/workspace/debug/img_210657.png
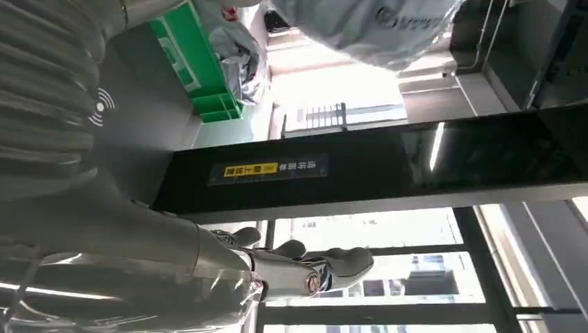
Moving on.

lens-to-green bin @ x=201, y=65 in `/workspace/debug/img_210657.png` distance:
64.7 cm.
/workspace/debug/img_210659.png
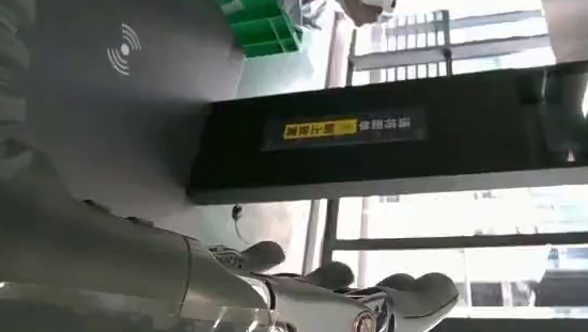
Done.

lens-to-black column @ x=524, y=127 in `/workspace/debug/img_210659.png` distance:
48.1 cm.
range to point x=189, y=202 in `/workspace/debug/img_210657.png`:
49.5 cm.
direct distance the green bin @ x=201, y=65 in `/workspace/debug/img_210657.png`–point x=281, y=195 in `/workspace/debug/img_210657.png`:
36.8 cm.
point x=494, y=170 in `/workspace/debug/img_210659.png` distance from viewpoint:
46.9 cm.
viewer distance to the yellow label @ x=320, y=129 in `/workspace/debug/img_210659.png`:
57.5 cm.
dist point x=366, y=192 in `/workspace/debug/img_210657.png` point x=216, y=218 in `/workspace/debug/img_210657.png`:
23.9 cm.
